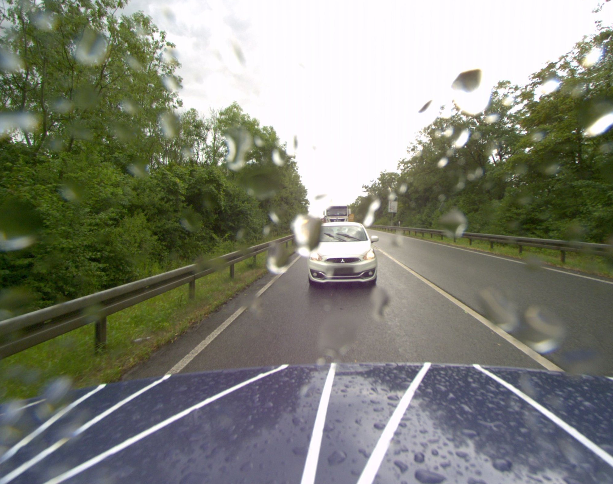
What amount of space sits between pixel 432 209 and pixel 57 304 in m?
28.7

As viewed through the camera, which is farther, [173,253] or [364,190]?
[364,190]

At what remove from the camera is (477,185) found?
873 inches

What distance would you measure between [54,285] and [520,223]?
1689 cm

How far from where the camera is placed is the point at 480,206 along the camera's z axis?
20.6m

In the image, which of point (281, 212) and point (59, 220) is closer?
point (59, 220)

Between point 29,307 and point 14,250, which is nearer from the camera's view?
point 14,250

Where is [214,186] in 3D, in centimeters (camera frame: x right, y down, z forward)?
(-430, -269, 1361)

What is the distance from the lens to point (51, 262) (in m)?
6.21

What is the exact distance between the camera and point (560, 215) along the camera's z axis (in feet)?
38.3

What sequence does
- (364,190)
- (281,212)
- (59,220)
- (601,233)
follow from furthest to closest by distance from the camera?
(364,190), (281,212), (601,233), (59,220)

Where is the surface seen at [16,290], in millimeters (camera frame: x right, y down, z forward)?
(-5331, 874, 5848)

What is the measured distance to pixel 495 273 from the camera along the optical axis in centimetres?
761

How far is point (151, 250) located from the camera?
10.5m

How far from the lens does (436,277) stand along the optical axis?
7.39 meters

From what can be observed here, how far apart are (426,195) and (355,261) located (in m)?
30.4

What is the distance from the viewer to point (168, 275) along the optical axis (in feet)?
33.4

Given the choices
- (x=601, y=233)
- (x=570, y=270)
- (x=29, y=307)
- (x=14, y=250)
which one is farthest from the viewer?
(x=601, y=233)

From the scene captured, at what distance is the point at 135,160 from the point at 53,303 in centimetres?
915

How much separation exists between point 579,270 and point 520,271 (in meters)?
1.67

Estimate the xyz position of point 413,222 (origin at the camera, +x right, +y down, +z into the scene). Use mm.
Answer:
(12208, -2168, 30031)

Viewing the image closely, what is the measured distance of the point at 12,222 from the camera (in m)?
5.93

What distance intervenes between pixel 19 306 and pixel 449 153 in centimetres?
2576
